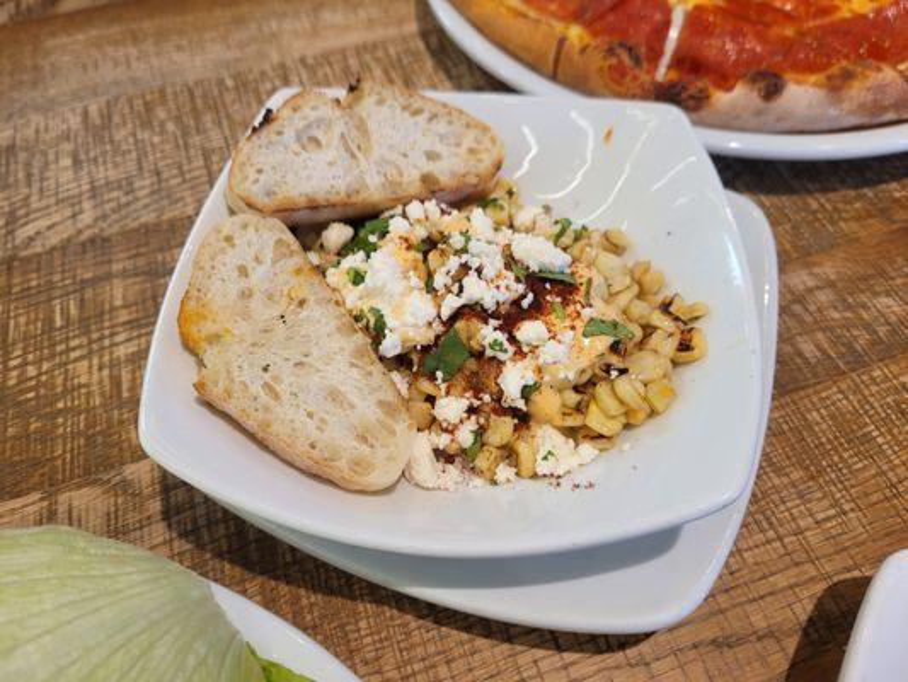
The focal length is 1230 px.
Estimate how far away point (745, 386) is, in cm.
36.6
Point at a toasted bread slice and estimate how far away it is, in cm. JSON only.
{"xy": [360, 157], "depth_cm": 42.7}
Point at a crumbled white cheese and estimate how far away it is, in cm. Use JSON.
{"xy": [559, 452], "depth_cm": 37.0}
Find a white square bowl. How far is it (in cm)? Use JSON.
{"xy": [527, 515], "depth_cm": 35.2}
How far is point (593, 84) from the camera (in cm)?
51.7
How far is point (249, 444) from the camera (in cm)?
36.9
